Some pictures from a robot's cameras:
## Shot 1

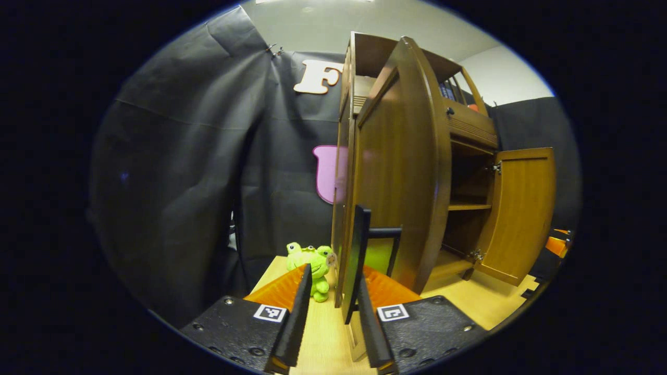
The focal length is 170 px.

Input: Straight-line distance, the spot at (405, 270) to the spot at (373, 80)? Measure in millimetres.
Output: 444
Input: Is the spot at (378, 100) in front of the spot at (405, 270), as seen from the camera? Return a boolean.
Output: False
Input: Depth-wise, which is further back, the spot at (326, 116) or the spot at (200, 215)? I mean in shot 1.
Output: spot at (326, 116)
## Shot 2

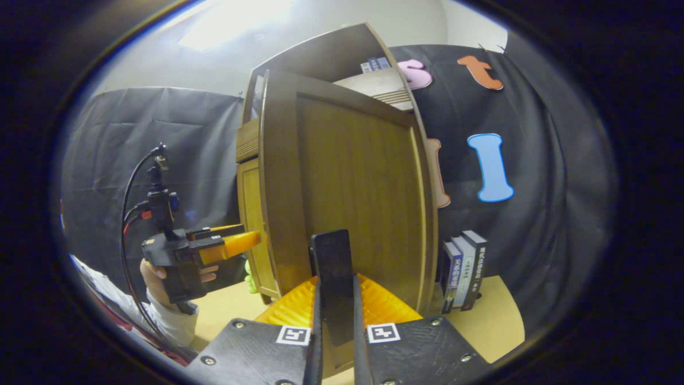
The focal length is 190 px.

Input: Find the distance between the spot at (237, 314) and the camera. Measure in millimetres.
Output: 472
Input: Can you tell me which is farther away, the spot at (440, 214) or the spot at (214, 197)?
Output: spot at (214, 197)
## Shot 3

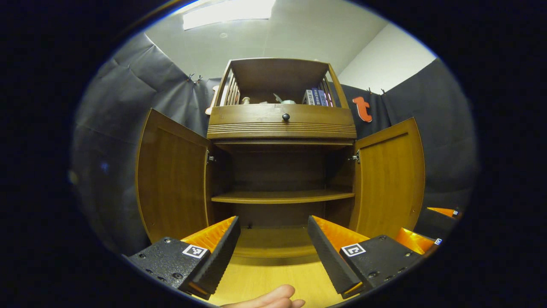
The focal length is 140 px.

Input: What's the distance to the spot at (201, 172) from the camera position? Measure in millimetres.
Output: 372
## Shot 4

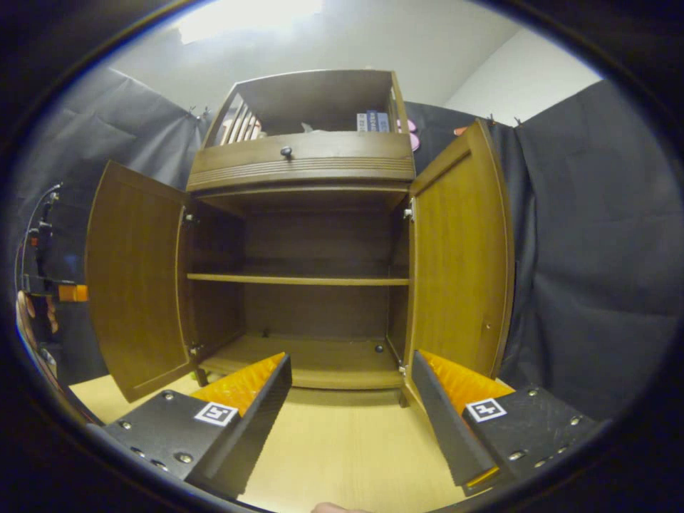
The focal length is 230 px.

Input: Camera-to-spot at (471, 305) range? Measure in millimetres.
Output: 235
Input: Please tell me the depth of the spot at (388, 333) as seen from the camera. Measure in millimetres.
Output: 826
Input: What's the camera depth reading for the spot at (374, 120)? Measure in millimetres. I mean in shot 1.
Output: 257
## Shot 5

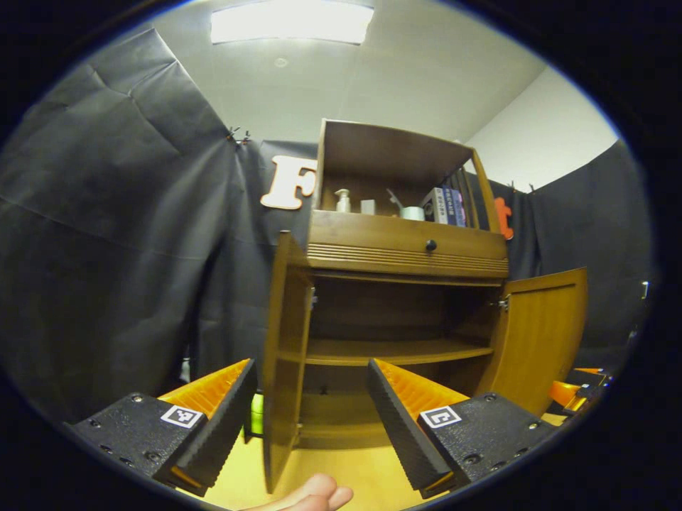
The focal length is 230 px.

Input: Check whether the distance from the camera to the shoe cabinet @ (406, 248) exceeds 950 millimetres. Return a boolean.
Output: False
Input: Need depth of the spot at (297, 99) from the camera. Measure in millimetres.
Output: 1556
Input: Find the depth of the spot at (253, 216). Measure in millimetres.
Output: 868
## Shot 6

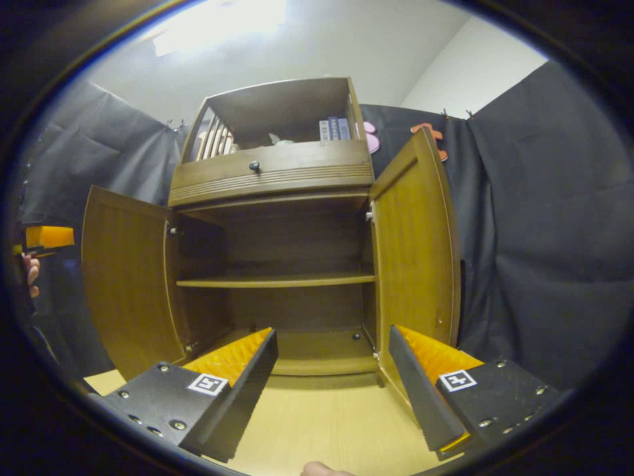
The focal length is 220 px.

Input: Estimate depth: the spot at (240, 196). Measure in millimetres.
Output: 517
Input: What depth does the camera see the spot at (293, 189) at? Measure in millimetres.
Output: 502
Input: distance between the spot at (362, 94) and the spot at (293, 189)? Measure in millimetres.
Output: 2205
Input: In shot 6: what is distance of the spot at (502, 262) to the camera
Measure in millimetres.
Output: 757
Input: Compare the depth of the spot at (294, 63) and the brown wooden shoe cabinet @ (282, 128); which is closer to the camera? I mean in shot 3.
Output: brown wooden shoe cabinet @ (282, 128)
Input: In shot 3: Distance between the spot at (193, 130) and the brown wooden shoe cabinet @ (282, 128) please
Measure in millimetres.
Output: 719
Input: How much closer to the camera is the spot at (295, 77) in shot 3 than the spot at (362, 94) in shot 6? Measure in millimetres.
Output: 1121
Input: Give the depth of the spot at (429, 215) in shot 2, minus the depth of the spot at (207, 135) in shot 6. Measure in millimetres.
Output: -383
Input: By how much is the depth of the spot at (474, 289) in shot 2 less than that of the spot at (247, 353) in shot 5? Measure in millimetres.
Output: 333
